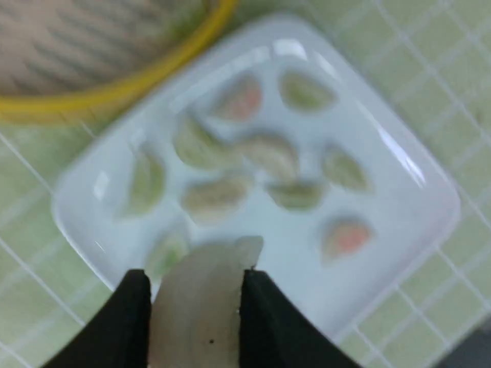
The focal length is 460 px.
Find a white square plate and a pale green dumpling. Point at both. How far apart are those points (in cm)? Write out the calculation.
White square plate: pixel (410, 210), depth ≈ 35.8 cm
Pale green dumpling: pixel (308, 96), depth ≈ 34.4 cm
Gap across the image ≈ 11.9 cm
Depth gap = 35.8 - 34.4 = 1.4 cm
Distance = sqrt(gap across the image^2 + depth gap^2) = sqrt(11.9^2 + 1.4^2) = 12.0 cm
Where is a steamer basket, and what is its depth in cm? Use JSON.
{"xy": [21, 60], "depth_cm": 29.3}
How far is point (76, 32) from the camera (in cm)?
30.3
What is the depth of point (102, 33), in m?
0.305
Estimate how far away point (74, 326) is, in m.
0.320
